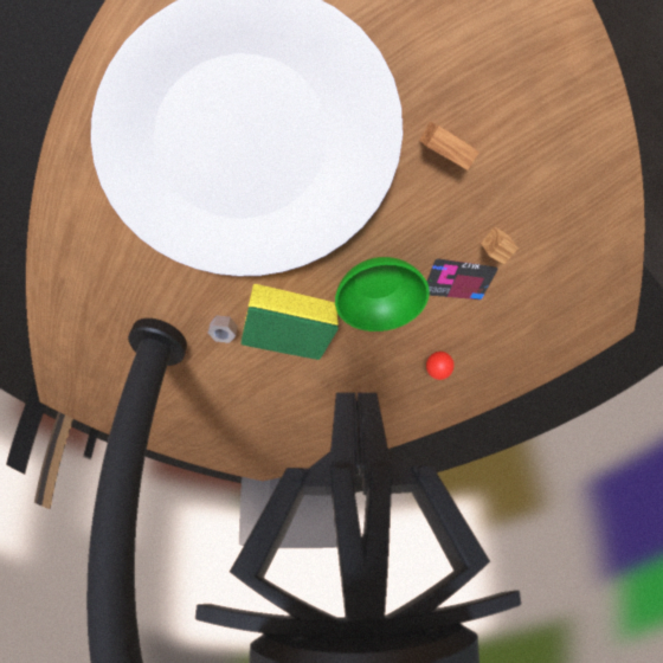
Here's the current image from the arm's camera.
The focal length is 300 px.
Looking at this photo, what's the depth of the cube at column 499, row 245?
~26.0 cm

Looking at this photo, what's the depth of the plate at column 246, row 133?
~19.5 cm

Looking at this photo, what's the depth of the nut at column 225, row 324?
~35.3 cm

